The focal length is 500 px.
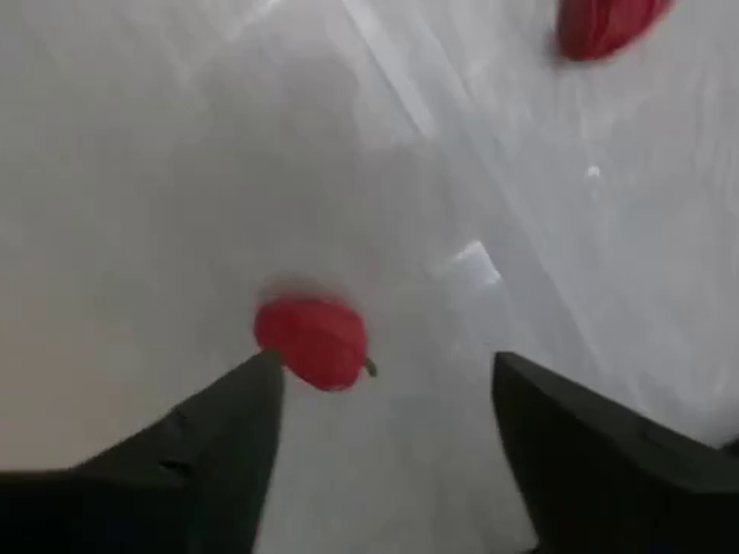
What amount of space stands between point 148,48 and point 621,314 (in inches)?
7.82

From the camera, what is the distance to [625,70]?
6.89 inches

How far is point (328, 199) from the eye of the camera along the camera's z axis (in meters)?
0.17

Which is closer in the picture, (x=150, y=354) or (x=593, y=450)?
(x=593, y=450)

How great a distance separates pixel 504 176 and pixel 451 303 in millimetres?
51

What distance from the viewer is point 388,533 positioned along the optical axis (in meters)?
0.23

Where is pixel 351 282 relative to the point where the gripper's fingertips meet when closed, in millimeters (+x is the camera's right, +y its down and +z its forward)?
(-11, -17, 77)

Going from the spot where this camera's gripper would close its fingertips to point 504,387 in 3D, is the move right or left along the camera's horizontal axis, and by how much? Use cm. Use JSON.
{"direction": "right", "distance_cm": 2.2}

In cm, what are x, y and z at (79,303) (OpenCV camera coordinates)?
(-10.5, 1.0, 17.5)

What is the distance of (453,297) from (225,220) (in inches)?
3.52

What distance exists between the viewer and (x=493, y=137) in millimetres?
176

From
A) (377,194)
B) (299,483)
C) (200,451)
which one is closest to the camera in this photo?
(200,451)

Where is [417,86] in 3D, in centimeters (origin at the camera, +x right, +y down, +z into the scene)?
(1.6, -6.3, 16.7)

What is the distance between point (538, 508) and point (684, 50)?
0.17m

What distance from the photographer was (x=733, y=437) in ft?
0.78

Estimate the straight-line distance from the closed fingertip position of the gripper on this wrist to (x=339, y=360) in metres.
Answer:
0.07

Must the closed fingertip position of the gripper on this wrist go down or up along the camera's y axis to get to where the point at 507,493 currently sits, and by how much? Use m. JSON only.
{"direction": "down", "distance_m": 0.079}

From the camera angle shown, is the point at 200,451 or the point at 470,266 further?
the point at 470,266

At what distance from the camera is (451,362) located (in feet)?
0.67

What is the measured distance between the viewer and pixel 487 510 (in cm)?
23.2

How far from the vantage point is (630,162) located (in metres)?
0.19

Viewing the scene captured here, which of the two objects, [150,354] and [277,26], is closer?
[277,26]

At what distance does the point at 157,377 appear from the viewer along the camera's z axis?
0.618ft

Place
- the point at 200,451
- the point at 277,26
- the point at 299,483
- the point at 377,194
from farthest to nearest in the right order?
the point at 299,483 > the point at 377,194 > the point at 277,26 > the point at 200,451

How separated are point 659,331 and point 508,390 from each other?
0.484 ft

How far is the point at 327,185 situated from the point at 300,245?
23 mm

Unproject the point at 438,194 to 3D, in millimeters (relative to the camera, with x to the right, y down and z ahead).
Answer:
(24, -29, 180)
